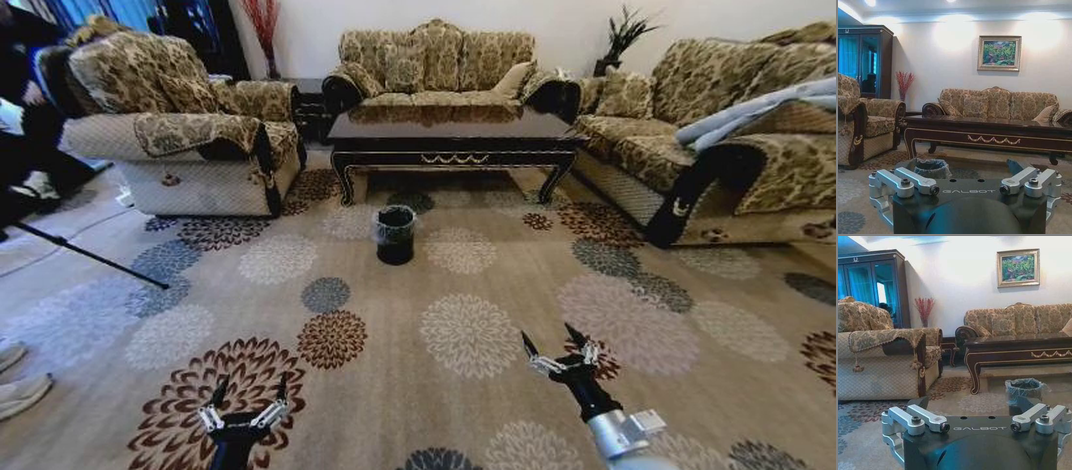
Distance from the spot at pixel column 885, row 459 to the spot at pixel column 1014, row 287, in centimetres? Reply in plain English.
About 357 centimeters apart.
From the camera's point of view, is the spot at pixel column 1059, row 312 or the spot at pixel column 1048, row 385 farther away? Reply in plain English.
The spot at pixel column 1059, row 312 is farther.
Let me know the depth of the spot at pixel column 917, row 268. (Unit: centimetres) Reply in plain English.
Roughly 386 centimeters from the viewpoint.
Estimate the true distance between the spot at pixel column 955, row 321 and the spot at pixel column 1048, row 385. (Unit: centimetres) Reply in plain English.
I'd say 239 centimeters.
